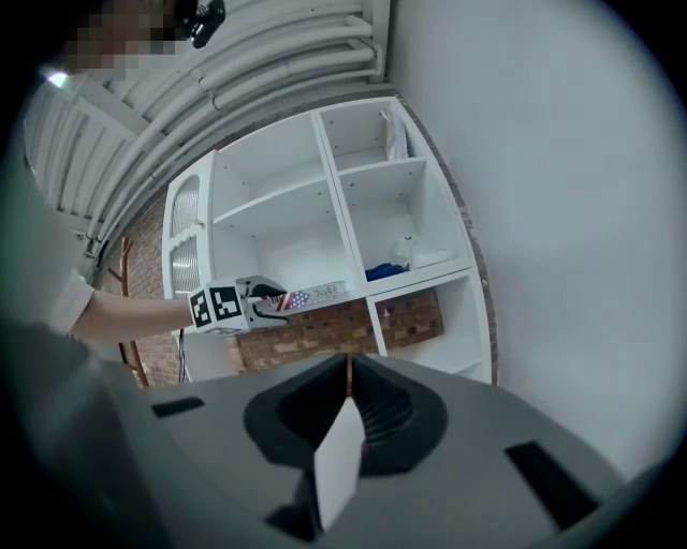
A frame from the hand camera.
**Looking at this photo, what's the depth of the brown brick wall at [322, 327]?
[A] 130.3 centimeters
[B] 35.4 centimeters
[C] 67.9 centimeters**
[C] 67.9 centimeters

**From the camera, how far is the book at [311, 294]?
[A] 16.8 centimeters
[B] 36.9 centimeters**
[B] 36.9 centimeters

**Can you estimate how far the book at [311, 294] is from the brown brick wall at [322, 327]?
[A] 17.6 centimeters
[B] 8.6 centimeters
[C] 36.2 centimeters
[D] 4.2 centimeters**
[C] 36.2 centimeters

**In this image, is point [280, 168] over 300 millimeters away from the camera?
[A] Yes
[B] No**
[A] Yes

